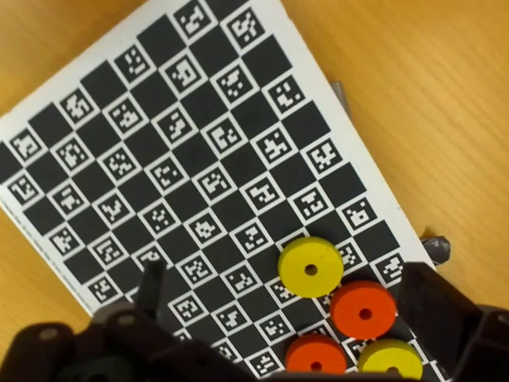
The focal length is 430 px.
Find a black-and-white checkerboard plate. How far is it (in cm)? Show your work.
Location: (178, 156)
Endpoints: (91, 313), (344, 111)
Apparent size = √((344 − 91)² + (313 − 111)²) = 324 px
Real size ≈ 19.8 cm
Distance from the camera = focal length × real size ÷ apparent size = 430 × 19.8 ÷ 324 = 26.3 cm
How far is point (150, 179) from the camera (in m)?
0.255
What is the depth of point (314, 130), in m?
0.237
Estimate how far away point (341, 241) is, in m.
0.255
